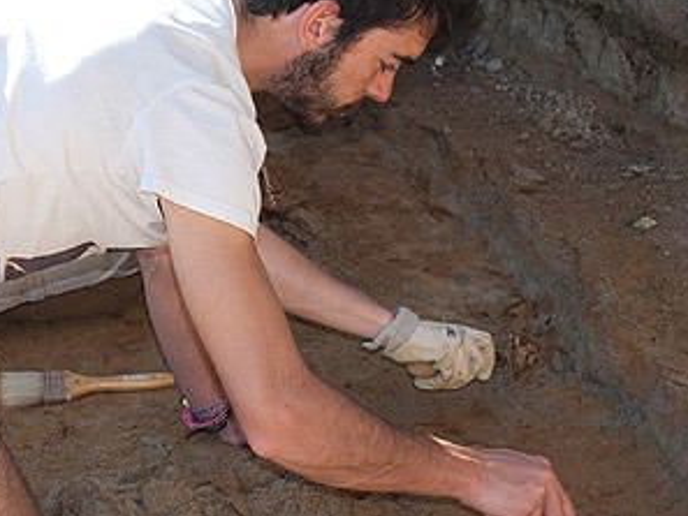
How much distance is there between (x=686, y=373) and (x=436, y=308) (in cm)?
64

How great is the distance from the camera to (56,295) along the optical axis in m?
3.51

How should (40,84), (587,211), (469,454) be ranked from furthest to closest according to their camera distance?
1. (587,211)
2. (469,454)
3. (40,84)

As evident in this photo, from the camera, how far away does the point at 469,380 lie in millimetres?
3179

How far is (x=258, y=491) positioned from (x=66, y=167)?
3.04 ft

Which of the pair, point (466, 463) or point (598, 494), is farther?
point (598, 494)

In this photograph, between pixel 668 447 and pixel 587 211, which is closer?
pixel 668 447

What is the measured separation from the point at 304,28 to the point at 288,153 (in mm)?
1758

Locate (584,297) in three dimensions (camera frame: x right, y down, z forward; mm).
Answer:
(482, 80, 3408)

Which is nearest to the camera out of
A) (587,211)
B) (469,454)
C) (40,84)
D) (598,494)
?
(40,84)

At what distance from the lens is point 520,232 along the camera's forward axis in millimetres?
3679

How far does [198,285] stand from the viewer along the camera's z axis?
2.15 meters

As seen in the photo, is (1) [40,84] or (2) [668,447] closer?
(1) [40,84]

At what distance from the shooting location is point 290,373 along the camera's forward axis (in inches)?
88.6

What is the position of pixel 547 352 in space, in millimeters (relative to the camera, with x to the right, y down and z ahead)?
(414, 195, 3448)

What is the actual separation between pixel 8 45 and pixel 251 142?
36 cm

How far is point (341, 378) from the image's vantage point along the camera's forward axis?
3.38m

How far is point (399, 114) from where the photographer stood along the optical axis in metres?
4.13

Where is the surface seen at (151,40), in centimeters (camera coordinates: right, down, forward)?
(-25, -29, 215)

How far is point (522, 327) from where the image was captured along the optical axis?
3539 millimetres

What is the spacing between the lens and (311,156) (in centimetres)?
407

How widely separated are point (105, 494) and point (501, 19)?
1.93m

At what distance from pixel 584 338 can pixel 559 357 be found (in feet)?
0.29
